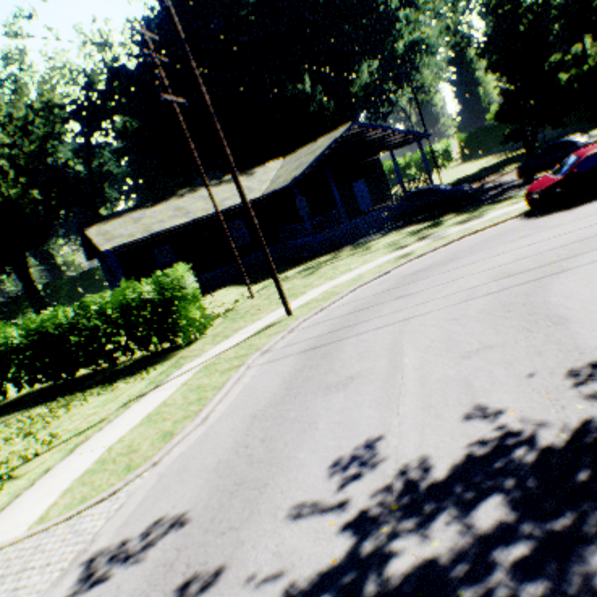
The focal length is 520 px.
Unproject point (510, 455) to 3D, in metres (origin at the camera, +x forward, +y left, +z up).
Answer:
(5.81, -2.50, -1.85)

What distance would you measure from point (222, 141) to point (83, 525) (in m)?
11.4

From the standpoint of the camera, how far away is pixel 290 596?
513 cm

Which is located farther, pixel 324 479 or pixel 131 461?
pixel 131 461

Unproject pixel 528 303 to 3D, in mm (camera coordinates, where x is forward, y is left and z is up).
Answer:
(10226, -4775, -103)

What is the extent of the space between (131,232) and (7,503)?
76.6 feet

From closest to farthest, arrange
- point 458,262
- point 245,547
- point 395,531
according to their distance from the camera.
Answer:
point 395,531
point 245,547
point 458,262

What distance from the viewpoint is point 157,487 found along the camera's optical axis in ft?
28.7

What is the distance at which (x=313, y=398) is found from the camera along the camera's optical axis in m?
9.86

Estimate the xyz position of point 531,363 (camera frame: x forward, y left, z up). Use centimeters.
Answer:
(777, -369, -102)

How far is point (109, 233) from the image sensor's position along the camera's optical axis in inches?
1284

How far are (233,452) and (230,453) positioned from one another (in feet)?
0.19

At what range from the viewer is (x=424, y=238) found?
2223 centimetres

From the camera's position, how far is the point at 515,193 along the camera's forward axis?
85.9 ft

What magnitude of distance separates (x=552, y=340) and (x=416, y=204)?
21.9 m

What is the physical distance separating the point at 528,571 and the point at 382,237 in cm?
2524

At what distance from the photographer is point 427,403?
25.7ft

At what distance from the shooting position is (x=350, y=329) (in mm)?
13400

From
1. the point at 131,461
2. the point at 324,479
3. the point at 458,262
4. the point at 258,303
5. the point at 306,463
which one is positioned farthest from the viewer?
the point at 258,303

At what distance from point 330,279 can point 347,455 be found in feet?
46.5

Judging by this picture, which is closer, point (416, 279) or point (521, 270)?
point (521, 270)

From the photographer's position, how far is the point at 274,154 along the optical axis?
1917 inches

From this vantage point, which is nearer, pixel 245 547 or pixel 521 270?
pixel 245 547
